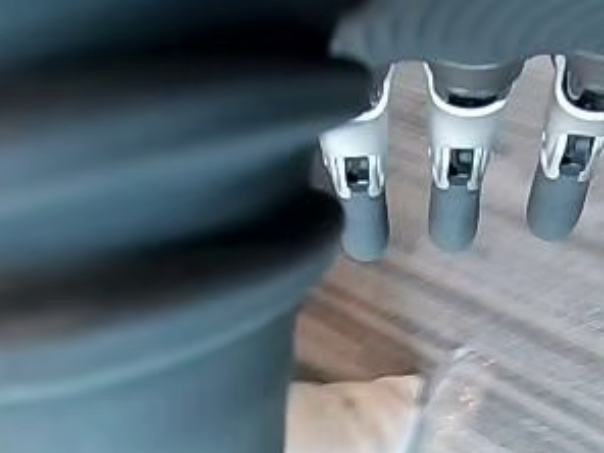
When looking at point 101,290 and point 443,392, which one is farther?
point 443,392

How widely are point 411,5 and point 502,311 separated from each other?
1.902 feet

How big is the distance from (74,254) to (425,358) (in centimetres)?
63.4

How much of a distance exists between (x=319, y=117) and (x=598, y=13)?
1.83 inches

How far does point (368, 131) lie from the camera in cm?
14.9

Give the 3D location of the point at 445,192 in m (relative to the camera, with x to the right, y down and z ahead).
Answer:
(0.041, -0.010, 0.171)

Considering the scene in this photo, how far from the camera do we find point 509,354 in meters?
0.603

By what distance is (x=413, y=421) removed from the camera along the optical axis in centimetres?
65.5

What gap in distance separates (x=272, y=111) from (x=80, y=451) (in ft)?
0.127

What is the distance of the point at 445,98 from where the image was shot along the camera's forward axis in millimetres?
142

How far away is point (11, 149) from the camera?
5.2cm

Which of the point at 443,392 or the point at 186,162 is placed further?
the point at 443,392

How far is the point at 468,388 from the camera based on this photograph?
62.3 cm

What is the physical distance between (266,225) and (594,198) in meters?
0.582

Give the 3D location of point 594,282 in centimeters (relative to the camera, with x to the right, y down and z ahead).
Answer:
(28.3, 5.3, 55.8)

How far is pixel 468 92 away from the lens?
0.137 m

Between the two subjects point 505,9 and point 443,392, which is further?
point 443,392

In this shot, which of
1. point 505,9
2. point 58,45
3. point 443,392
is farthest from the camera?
point 443,392

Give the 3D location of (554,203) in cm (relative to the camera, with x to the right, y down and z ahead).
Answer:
(6.8, -0.7, 16.0)

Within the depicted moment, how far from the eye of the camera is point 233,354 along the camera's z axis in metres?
0.067

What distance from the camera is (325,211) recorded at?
72mm

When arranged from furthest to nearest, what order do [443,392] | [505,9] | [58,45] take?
[443,392] > [505,9] > [58,45]
